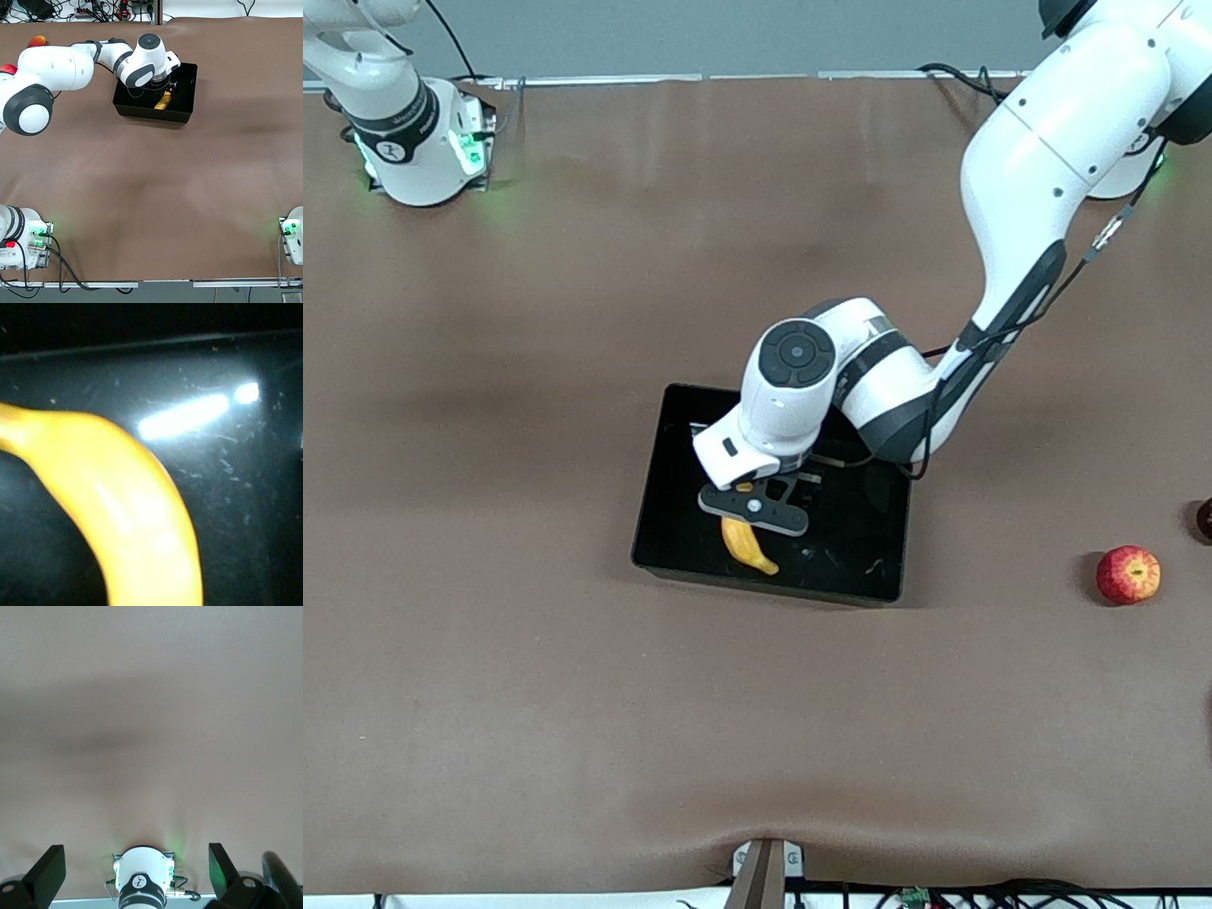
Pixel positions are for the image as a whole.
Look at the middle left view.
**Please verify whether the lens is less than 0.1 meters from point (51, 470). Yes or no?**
no

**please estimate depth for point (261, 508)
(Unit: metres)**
0.182 meters

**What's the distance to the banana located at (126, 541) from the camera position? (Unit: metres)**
0.135 meters

